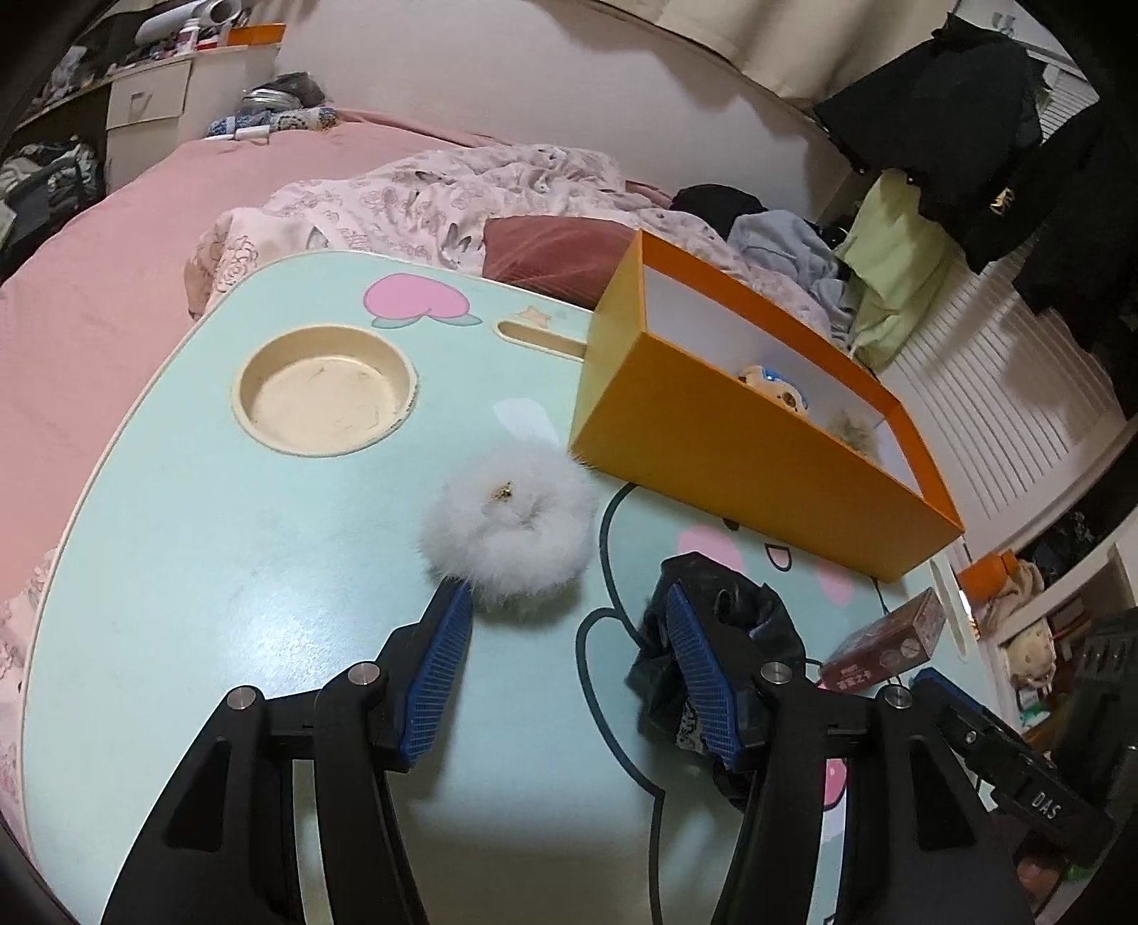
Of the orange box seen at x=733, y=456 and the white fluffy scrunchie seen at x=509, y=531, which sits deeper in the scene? The orange box.
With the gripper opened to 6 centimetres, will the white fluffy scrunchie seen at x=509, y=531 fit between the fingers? Yes.
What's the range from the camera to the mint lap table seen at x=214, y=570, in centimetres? About 9.8 centimetres.
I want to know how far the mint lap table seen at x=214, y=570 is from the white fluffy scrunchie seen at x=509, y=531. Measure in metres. About 0.093 metres.
